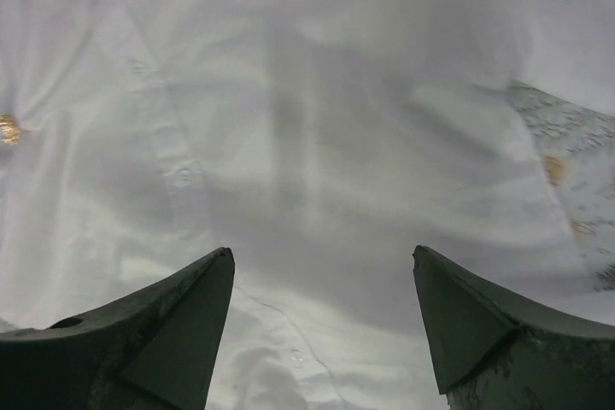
camera depth of the small gold leaf-shaped metal brooch at x=5, y=121: 11.4 inches
the small gold leaf-shaped metal brooch at x=5, y=121 lateral side: Left
